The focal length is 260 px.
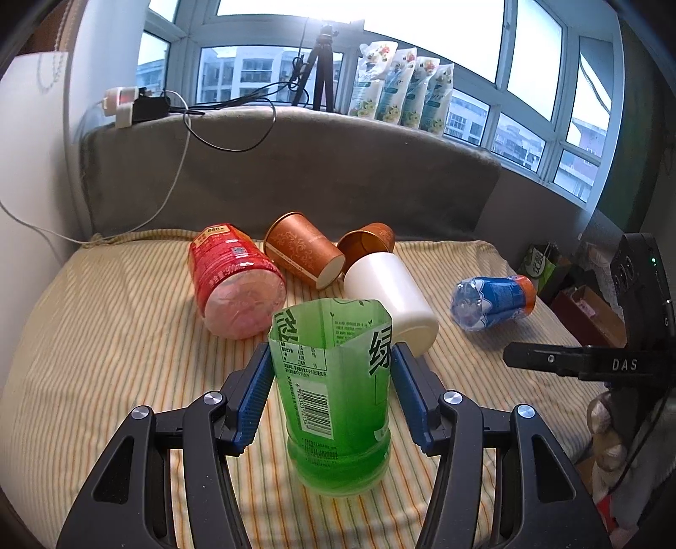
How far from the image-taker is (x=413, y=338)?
207 millimetres

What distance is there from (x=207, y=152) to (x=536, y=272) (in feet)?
2.814

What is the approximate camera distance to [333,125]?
350mm

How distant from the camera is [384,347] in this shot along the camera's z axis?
0.100 m

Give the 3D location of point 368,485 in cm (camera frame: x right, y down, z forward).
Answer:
(1.8, 10.4, 10.1)

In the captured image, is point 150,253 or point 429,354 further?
point 150,253

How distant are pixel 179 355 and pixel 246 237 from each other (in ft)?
0.444

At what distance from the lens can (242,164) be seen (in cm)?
35.0

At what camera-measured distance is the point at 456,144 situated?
16.30 inches

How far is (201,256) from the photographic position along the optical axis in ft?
0.710

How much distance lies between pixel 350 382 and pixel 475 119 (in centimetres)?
158.0

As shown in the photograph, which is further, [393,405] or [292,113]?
[292,113]

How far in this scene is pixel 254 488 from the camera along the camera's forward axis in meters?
0.130

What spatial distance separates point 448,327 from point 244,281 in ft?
0.766

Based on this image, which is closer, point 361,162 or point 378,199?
point 361,162

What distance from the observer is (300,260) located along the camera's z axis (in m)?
0.285

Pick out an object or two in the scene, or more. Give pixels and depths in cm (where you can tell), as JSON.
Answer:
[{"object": "green cut-bottle cup", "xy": [333, 392], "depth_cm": 9.1}, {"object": "power strip", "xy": [130, 104]}, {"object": "striped cushion", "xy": [106, 358]}, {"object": "tripod", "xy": [325, 60], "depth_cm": 35.7}]

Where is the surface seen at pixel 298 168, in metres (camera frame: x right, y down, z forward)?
(-0.053, -0.176, 0.378)
